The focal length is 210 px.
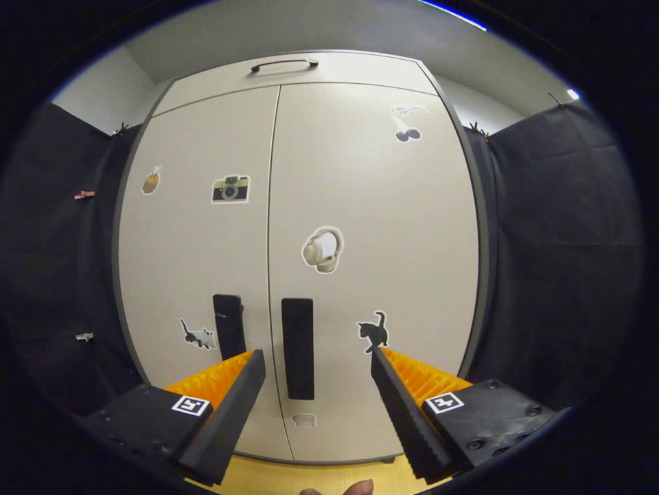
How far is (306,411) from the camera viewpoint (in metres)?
0.199

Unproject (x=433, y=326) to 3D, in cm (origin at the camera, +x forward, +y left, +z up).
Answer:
(21.9, -13.4, -10.9)

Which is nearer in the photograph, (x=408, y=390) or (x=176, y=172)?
(x=408, y=390)

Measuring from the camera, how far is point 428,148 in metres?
0.232

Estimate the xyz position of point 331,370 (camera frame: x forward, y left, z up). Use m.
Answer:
(0.207, -0.005, -0.164)

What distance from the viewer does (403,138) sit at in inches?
9.09

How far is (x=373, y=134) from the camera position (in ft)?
0.748

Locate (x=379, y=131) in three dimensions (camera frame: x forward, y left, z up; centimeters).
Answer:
(22.9, -7.1, 17.9)

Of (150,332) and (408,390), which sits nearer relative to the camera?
(408,390)

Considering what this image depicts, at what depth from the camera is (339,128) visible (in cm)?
22.6

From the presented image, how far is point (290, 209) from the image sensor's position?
0.216 meters

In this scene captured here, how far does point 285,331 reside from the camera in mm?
204

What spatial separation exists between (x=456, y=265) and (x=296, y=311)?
204 mm

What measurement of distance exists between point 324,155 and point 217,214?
14.6cm

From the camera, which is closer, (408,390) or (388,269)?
(408,390)

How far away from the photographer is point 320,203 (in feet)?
0.718

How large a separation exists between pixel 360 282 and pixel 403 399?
0.157 m

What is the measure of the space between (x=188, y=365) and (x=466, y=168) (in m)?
0.521

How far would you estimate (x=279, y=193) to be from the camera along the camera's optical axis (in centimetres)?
21.6

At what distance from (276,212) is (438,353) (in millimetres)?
293

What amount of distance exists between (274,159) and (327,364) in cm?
28.2
